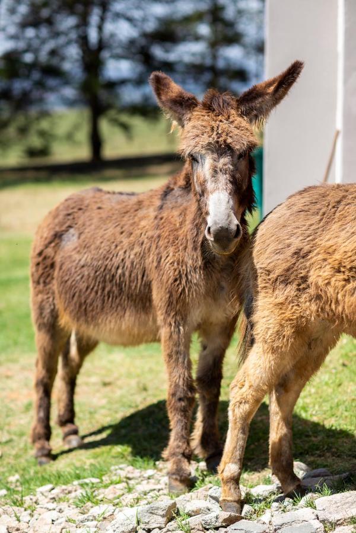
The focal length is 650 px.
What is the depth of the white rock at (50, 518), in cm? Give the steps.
Opposite edges: (38, 519), (60, 516)
Physical size ≈ 15.5 cm
Size in pixels = √((60 − 38)² + (519 − 516)²) = 22 px
Distance from the camera = focal length × physical size / size in pixels = 650 × 15.5 / 22 = 458.0 cm
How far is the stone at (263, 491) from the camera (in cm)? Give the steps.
Opposite edges: (252, 496), (276, 485)
Physical size ≈ 18.1 cm
Size in pixels = √((276 − 252)² + (496 − 485)²) = 26 px
Distance from the camera = focal length × physical size / size in pixels = 650 × 18.1 / 26 = 452.5 cm
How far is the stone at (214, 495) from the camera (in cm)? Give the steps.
Opposite edges: (217, 486), (217, 503)
Physical size ≈ 11.5 cm
Size in pixels = 503 − 486 = 17 px
Distance from the camera = focal length × physical size / size in pixels = 650 × 11.5 / 17 = 439.7 cm
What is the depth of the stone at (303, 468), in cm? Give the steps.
Opposite edges: (293, 461), (307, 474)
Physical size ≈ 13.7 cm
Size in pixels = √((307 − 293)² + (474 − 461)²) = 19 px
Distance from the camera = focal length × physical size / size in pixels = 650 × 13.7 / 19 = 468.7 cm
